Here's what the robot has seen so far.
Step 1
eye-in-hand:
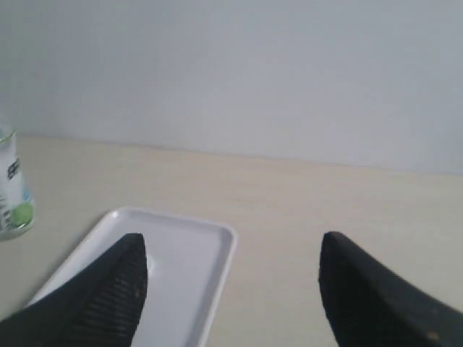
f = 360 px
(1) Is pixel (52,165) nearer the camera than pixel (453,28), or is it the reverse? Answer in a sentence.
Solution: Of pixel (453,28) and pixel (52,165), the one nearer the lens is pixel (453,28).
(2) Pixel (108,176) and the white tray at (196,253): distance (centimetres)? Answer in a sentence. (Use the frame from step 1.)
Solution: The vector from pixel (108,176) to the white tray at (196,253) has a length of 23.6 cm.
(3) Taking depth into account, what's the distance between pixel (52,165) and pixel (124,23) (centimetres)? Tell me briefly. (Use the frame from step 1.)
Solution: As the crow flies, pixel (52,165) to pixel (124,23) is 27.5 cm.
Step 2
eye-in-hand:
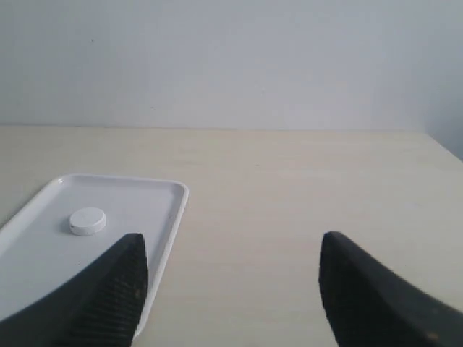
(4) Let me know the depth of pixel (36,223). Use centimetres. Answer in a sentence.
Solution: As far as I can tell, pixel (36,223) is 43.0 cm from the camera.
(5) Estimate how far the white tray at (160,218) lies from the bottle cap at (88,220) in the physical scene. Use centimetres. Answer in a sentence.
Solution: The segment joining the bottle cap at (88,220) and the white tray at (160,218) has a length of 8.4 cm.
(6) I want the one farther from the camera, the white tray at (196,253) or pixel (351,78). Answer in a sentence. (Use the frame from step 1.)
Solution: Given the white tray at (196,253) and pixel (351,78), the farther one from the lens is pixel (351,78).
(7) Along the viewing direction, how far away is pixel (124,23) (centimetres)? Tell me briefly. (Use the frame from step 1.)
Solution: Measured from the camera, pixel (124,23) is 56.5 cm away.
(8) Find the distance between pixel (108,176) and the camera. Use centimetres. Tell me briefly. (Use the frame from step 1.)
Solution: The camera is separated from pixel (108,176) by 60.8 cm.
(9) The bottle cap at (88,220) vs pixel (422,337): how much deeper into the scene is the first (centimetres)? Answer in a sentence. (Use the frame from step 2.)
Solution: How much farther the bottle cap at (88,220) is than pixel (422,337) from the camera: 35.6 cm.
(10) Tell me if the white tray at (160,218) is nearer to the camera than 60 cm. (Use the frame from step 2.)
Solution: Yes.
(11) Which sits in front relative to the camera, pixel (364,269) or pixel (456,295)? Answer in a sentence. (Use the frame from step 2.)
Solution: Pixel (364,269) and pixel (456,295) differ in depth, and the closer of them is pixel (364,269).
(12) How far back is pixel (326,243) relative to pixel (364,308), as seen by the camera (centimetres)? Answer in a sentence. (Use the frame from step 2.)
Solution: The difference in camera distance, pixel (326,243) minus pixel (364,308), is 2.5 cm.
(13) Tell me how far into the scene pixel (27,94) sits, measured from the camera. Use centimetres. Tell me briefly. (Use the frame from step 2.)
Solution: The camera's distance to pixel (27,94) comes out to 65.0 cm.
